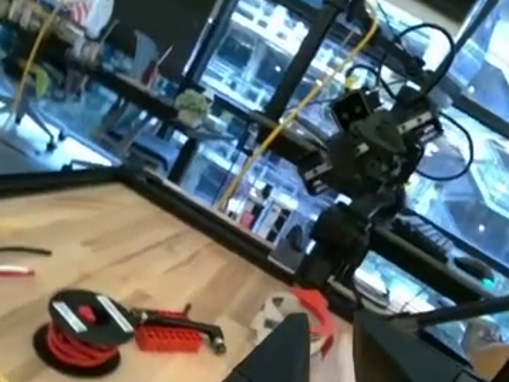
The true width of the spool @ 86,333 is 0.056 m.
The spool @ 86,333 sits 0.331 m from the camera.
